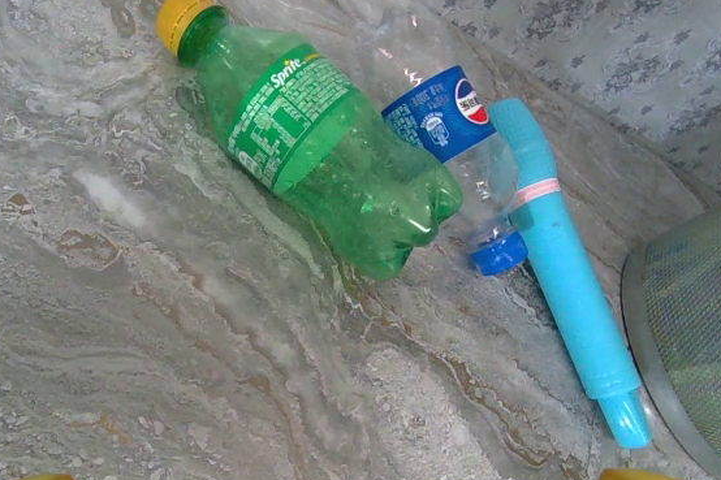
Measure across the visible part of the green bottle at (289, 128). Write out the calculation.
Physical span ~ 6.0 cm
Endpoints: (248, 173), (342, 72)
Span in the image = sqrt((342 - 248)**2 + (173 - 72)**2) = 138 px
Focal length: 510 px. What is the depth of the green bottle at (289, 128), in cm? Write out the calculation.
Depth = focal length * physical span / span in the image = 510 * 6.0 / 138 = 22.2 cm
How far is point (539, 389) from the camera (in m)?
0.31
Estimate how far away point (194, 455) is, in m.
0.19
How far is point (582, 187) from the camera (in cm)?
42.8
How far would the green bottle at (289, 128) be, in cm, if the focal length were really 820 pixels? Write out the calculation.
Depth = focal length * physical span / span in the image = 820 * 6.0 / 138 = 35.7 cm
